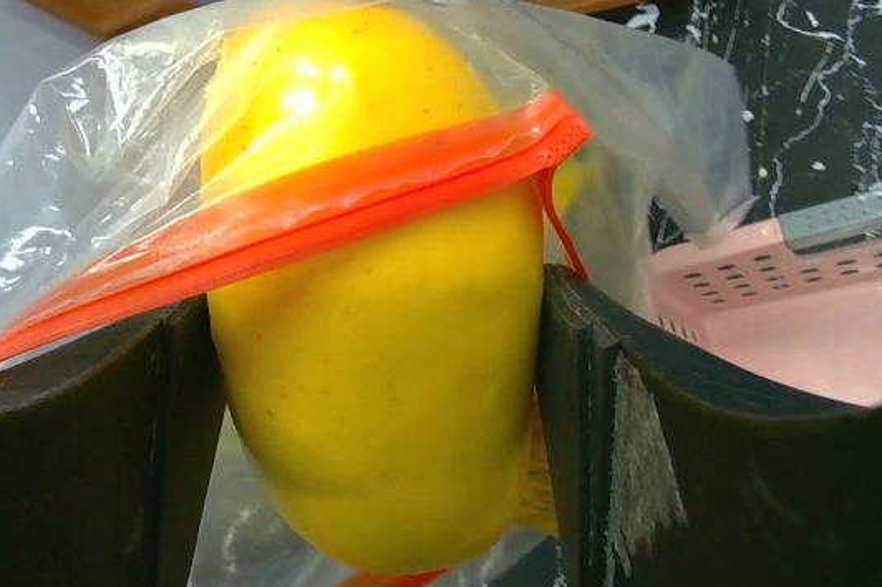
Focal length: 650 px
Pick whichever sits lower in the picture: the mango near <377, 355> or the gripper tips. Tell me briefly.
In the picture, the mango near <377, 355> appears lower than the gripper tips.
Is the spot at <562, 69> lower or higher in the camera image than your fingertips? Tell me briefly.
In the camera image, the spot at <562, 69> appears higher than the fingertips.
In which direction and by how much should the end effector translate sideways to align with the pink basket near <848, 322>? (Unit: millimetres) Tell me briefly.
It comes to 212 mm to the right.
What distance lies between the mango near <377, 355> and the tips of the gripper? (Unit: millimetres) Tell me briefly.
Estimated at 45 mm.
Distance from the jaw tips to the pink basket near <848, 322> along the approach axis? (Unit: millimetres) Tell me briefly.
67 mm forward.
